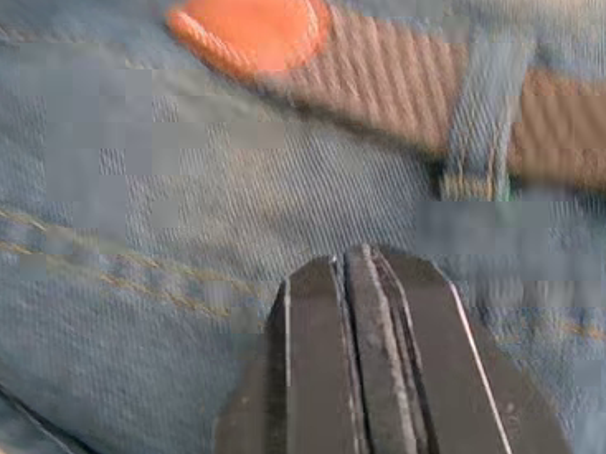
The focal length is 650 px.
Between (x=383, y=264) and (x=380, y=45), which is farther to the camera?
(x=380, y=45)

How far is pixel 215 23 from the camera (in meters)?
0.144

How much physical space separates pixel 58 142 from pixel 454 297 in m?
0.079

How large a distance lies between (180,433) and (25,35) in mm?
97

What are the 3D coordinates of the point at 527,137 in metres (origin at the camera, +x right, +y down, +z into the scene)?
(0.043, -0.017, 0.122)

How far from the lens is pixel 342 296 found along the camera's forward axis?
75 mm

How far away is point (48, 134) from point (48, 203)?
0.049 feet

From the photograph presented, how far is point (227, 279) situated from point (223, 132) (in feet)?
0.131

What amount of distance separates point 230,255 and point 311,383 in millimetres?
47

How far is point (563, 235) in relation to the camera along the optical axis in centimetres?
10.4

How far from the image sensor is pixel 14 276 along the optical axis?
0.106m

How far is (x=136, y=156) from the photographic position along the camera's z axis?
116 mm

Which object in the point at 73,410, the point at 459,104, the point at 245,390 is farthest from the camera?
the point at 459,104

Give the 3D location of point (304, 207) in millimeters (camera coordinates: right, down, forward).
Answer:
(0, -4, 117)

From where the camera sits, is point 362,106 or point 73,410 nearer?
point 73,410

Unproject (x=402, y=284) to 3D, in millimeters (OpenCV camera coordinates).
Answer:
(11, 7, 76)

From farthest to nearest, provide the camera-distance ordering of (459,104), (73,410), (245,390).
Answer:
(459,104) > (73,410) > (245,390)

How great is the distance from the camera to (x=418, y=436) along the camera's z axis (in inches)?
2.33

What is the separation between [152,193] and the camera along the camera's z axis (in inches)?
4.43

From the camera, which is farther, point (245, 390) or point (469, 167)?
point (469, 167)

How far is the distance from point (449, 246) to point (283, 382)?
0.169 ft

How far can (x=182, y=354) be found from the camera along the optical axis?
0.100 meters

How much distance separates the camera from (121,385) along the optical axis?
9.9 cm
